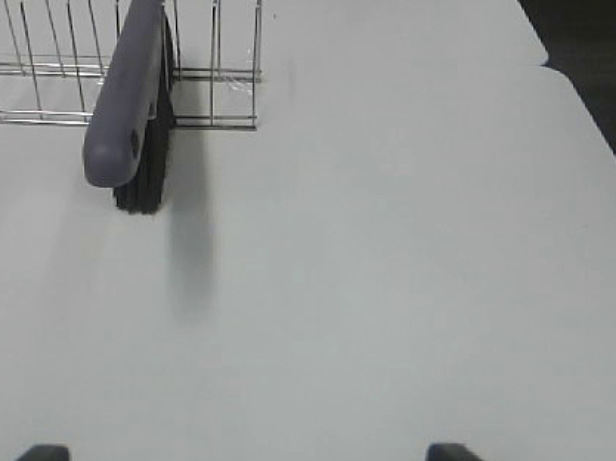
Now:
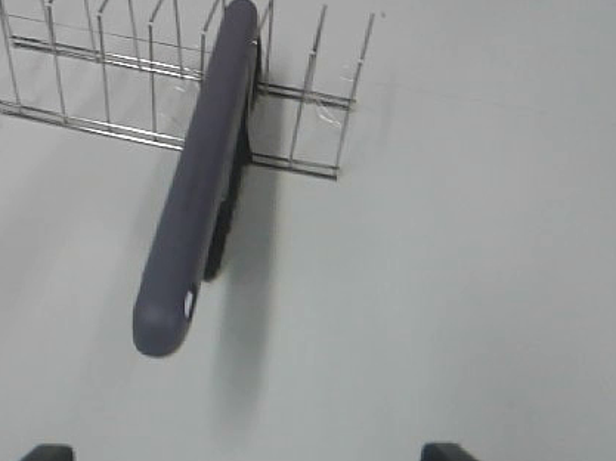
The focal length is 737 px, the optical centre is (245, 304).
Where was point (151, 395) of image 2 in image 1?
[112, 303]
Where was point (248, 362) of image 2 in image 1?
[201, 267]
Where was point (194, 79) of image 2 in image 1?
hidden
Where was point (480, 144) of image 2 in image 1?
[377, 91]
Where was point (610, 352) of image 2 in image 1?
[525, 216]
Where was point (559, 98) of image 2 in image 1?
[436, 54]
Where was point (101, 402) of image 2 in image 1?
[65, 315]
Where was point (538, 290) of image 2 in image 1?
[451, 182]
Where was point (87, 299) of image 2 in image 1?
[40, 240]
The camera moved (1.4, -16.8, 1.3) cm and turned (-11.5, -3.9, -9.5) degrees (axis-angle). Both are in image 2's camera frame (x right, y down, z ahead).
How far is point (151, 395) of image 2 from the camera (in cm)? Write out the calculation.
Match in image 1: (112, 303)
Lens distortion: small
With the camera's turn undone = (112, 303) rotated by (11.5, 3.9, 9.5) degrees = (175, 136)
Parallax in y = 136 - 395 = -259 px
Pixels from centre = 136 - 304 = -168 px
Depth = (focal length × move down - pixels from centre × move ahead) / parallax = (737 × (-16.8) - (-168) × 1.3) / (-259) = (-12381.6 - (-218.4)) / (-259) = -12163.2 / (-259) = 47.0 cm
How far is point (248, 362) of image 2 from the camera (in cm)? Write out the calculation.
Match in image 1: (201, 267)
Lens distortion: small
With the camera's turn undone = (201, 267) rotated by (11.5, 3.9, 9.5) degrees = (270, 113)
Parallax in y = 113 - 362 = -249 px
Pixels from centre = 113 - 304 = -191 px
Depth = (focal length × move down - pixels from centre × move ahead) / parallax = (737 × (-16.8) - (-191) × 1.3) / (-249) = (-12381.6 - (-248.3)) / (-249) = -12133.3 / (-249) = 48.7 cm
